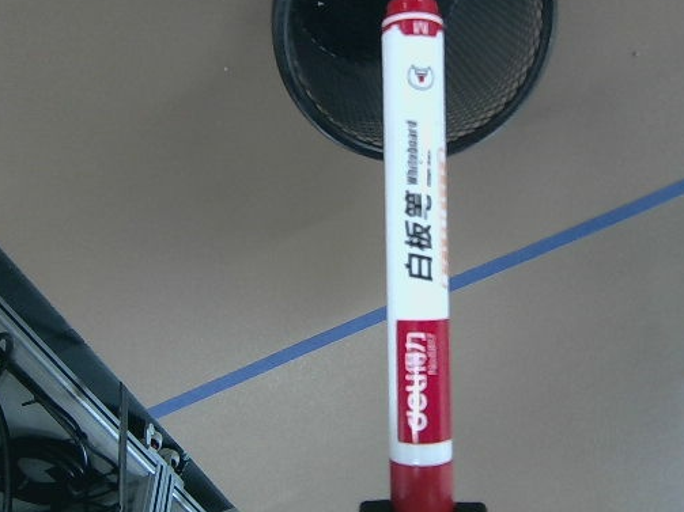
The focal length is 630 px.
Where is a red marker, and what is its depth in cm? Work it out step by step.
Pixel: (414, 94)
Opposite edges: (387, 259), (447, 258)
Size in the image = sqrt((447 - 387)^2 + (259 - 258)^2) = 60 px
True size ≈ 1.4 cm
Depth = focal length * true size / size in the image = 630 * 1.4 / 60 = 14.7 cm
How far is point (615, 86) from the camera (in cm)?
34.2
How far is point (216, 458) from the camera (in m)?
0.439
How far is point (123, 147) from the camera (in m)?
0.322
